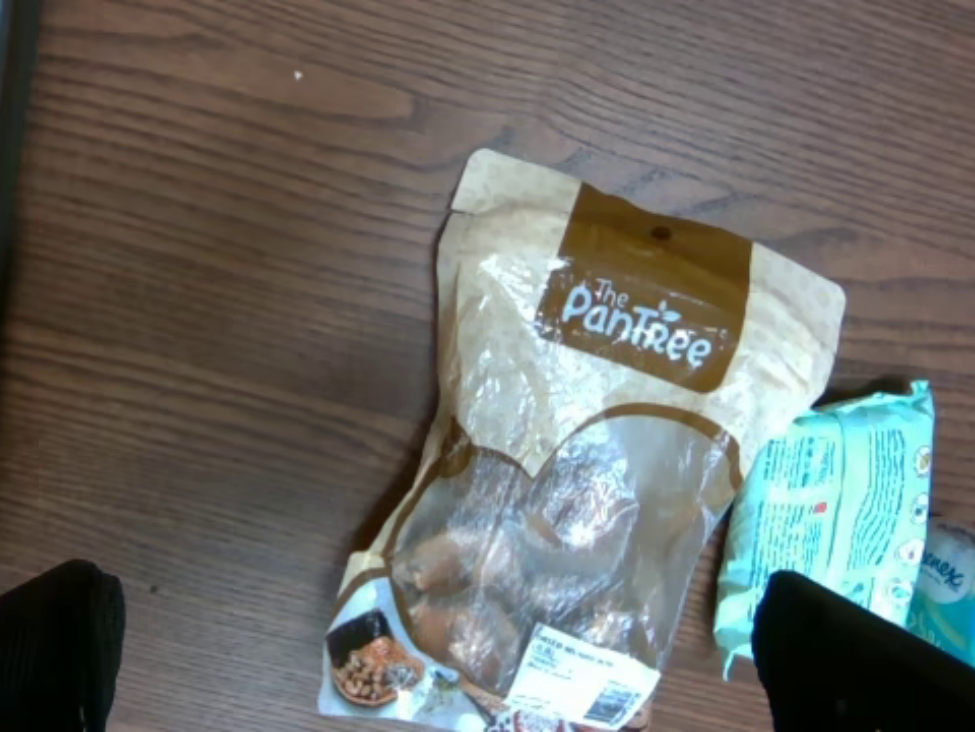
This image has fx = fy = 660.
which object is farther from the fingertips, the teal packet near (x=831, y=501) or the white label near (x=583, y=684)? just the name please. Answer: the teal packet
Seen from the wrist camera, is moving the tan-and-brown snack pouch toward the teal packet a move to the right or to the left? Answer: right
Is the teal packet down or up from the tan-and-brown snack pouch, going by the image? Answer: down
